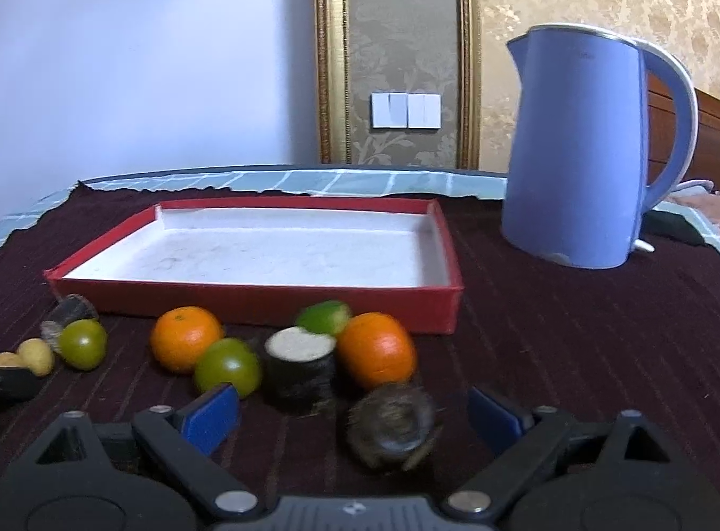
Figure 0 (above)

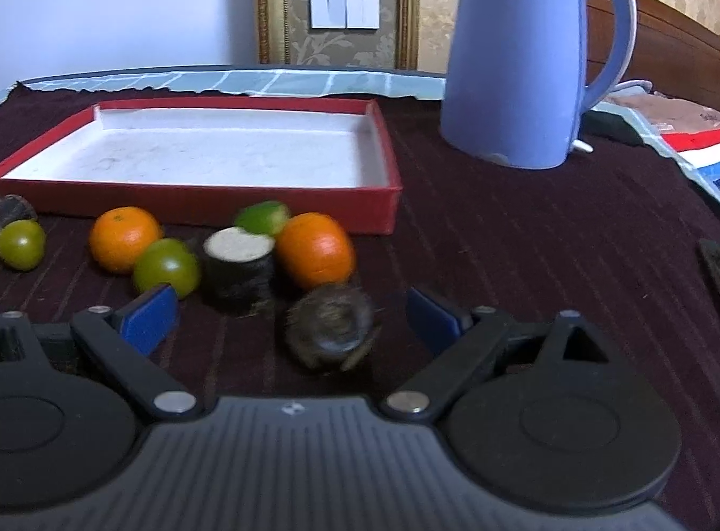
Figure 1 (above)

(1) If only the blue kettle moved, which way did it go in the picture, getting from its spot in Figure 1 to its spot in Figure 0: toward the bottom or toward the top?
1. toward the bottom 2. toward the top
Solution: 1
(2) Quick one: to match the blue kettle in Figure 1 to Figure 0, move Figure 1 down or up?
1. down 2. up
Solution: 1
